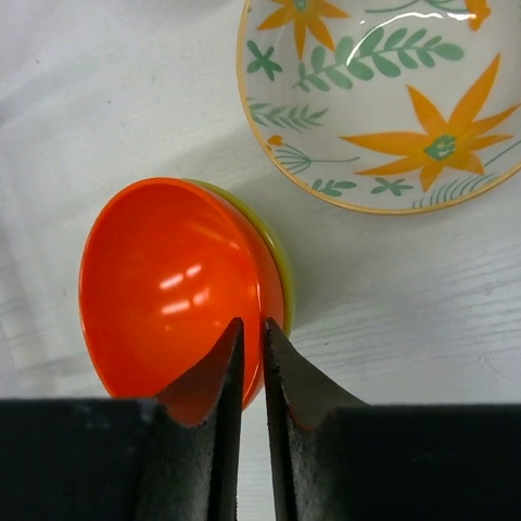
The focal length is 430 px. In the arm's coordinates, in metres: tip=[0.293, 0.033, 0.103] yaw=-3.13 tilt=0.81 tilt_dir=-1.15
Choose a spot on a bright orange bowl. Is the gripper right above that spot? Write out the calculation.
Bright orange bowl: at (176, 265)
Where the gripper would land: (271, 307)
Offset right in the picture ≈ -0.065 m
Offset up in the picture ≈ 0.009 m
Picture right, in the arm's axes = (cos(yaw), sin(yaw)) = (cos(-3.13), sin(-3.13)) = (-1.000, -0.012)
Picture up, in the arm's axes = (-sin(yaw), cos(yaw)) = (0.012, -1.000)
Move = offset right · picture right + offset up · picture up = -0.065 · (-1.000, -0.012) + 0.009 · (0.012, -1.000) = (0.065, -0.008) m
Target = tip + move = (0.293, 0.033) + (0.065, -0.008) = (0.358, 0.025) m
Distance to move = √(0.065² + (-0.008)²) = 0.065 m
Lined up (within 0.02 m)? 0.065 ≥ 0.02, so no
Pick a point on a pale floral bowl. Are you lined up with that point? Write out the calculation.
Pale floral bowl: at (391, 105)
Where the gripper would land: (271, 307)
Offset right in the picture ≈ 0.035 m
Offset up in the picture ≈ 0.083 m
Picture right, in the arm's axes = (cos(yaw), sin(yaw)) = (cos(-3.13), sin(-3.13)) = (-1.000, -0.012)
Picture up, in the arm's axes = (-sin(yaw), cos(yaw)) = (0.012, -1.000)
Move = offset right · picture right + offset up · picture up = 0.035 · (-1.000, -0.012) + 0.083 · (0.012, -1.000) = (-0.034, -0.083) m
Target = tip + move = (0.293, 0.033) + (-0.034, -0.083) = (0.259, -0.050) m
Distance to move = √((-0.034)² + (-0.083)²) = 0.090 m
Lined up (within 0.02 m)? 0.090 ≥ 0.02, so no
